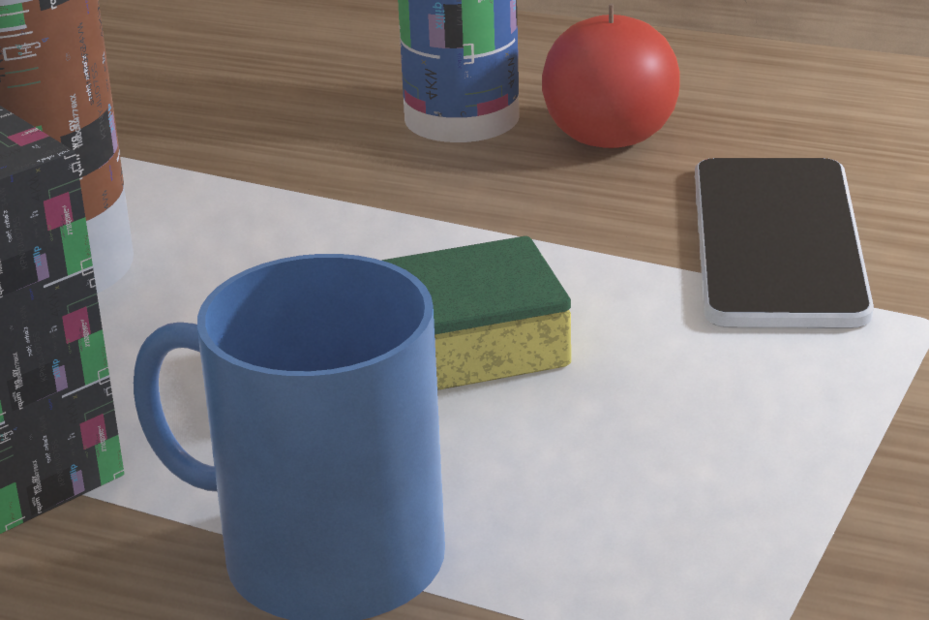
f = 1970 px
Is the mug @ column 314, row 440 less than 100 centimetres out from the lens?
(A) Yes
(B) No
A
What distance is the phone @ column 779, row 244 from the camera at?
(A) 62.7 centimetres
(B) 96.2 centimetres
(C) 226.6 centimetres
(D) 147.6 centimetres
B
What is the distance between the camera and point column 435, row 321?
(A) 40.8 centimetres
(B) 85.9 centimetres
B
Let me know the depth of point column 78, row 600.
(A) 21.1 centimetres
(B) 40.0 centimetres
(C) 76.1 centimetres
C
Could you tell me how far apart the phone @ column 779, row 244 and point column 69, row 378 really are?
(A) 36.1 centimetres
(B) 23.7 centimetres
A
